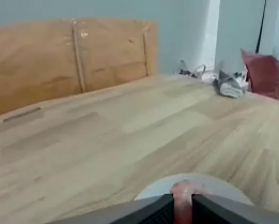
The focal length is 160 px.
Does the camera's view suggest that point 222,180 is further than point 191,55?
No

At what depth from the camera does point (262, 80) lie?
1.178 m

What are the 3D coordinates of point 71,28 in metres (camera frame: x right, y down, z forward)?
(-0.256, -0.293, 0.557)

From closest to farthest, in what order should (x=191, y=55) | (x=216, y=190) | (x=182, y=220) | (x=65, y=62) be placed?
(x=182, y=220) < (x=216, y=190) < (x=65, y=62) < (x=191, y=55)

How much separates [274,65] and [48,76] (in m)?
1.470

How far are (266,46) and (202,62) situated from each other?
195.9cm

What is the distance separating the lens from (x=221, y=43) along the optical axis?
1.625 meters

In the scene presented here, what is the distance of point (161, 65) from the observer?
124.1 centimetres

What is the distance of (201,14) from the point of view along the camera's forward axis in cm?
130.7

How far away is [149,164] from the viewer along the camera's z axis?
256 millimetres

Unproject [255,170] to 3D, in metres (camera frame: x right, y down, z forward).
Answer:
(0.180, 0.096, 0.201)

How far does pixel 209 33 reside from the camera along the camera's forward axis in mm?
1462

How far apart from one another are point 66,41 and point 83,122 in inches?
13.48

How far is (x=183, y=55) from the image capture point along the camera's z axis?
1.356 m

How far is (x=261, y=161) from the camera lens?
0.216m

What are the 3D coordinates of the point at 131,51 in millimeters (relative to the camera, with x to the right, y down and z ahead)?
(-41, -274, 737)

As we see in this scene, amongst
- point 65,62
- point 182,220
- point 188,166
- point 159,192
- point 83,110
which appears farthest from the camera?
point 65,62

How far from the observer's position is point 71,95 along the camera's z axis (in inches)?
24.95

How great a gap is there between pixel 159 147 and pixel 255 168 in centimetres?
17.3

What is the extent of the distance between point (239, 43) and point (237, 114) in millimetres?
2135

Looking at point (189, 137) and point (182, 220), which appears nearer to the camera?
point (182, 220)

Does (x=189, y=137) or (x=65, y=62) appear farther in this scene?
(x=65, y=62)

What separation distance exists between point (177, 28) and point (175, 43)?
12.2cm
